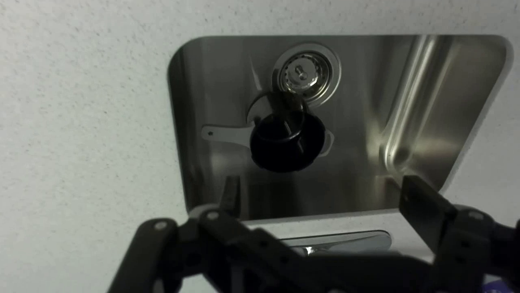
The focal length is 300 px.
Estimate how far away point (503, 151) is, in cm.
41.6
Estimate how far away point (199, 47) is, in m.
0.43
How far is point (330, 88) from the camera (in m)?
0.51
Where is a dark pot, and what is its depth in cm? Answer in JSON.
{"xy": [284, 152], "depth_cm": 50.6}
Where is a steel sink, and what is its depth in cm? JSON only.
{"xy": [404, 101], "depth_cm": 50.6}
